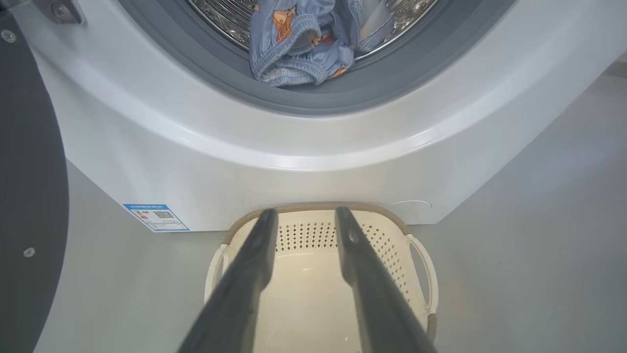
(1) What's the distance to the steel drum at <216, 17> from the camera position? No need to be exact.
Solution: around 0.22m
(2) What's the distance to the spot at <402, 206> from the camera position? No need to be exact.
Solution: around 0.39m
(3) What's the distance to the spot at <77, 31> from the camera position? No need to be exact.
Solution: around 0.17m
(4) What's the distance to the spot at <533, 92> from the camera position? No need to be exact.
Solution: around 0.23m
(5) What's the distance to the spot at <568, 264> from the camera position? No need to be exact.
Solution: around 0.46m
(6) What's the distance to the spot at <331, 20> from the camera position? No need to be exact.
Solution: around 0.26m
